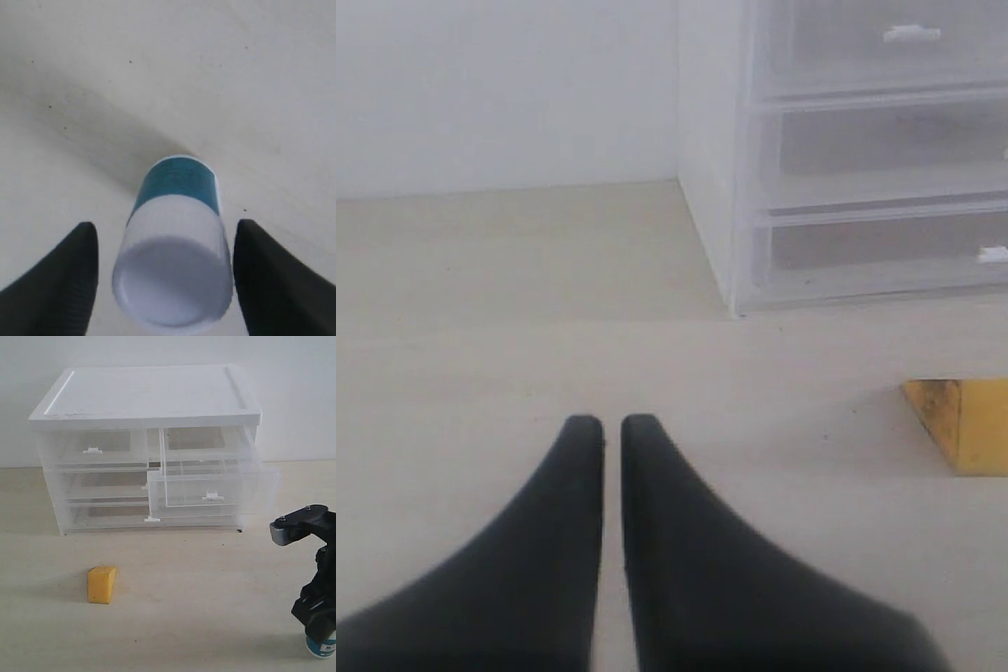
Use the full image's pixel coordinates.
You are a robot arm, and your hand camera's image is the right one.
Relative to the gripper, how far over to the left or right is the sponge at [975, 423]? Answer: right 17.3 cm
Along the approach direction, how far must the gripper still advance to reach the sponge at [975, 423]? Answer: approximately 19.5 cm
